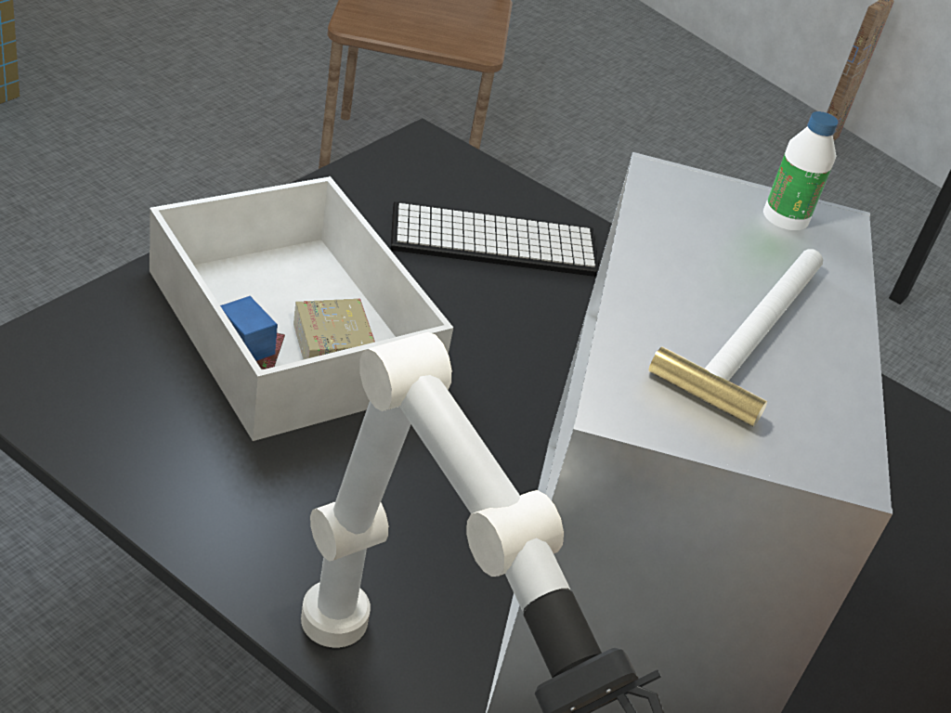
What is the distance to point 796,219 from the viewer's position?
143.7 cm

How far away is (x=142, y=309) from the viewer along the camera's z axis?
6.270 ft

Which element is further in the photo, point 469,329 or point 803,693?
point 469,329

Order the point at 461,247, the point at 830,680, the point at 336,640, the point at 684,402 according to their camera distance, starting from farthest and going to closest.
1. the point at 461,247
2. the point at 830,680
3. the point at 336,640
4. the point at 684,402

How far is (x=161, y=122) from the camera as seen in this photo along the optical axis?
3512 millimetres

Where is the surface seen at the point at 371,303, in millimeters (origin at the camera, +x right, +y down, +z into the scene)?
(-163, -84, 2003)

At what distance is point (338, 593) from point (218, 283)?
2.263 ft

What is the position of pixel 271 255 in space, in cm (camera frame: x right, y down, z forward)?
(-33.0, -16.3, 206.0)

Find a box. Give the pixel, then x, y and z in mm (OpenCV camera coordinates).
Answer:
[331, 326], at (-213, -45, 1879)

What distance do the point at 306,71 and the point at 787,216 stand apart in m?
2.668

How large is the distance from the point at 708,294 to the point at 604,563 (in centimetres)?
30.4

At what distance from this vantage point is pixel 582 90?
13.352 feet

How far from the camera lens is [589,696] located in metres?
1.074

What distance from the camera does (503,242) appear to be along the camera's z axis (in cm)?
217.4

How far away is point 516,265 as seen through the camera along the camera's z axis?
215.3 cm

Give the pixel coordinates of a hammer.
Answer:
[737, 349]

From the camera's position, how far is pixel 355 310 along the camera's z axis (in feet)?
6.288

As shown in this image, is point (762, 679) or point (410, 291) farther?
point (410, 291)

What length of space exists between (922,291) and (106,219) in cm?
218.5
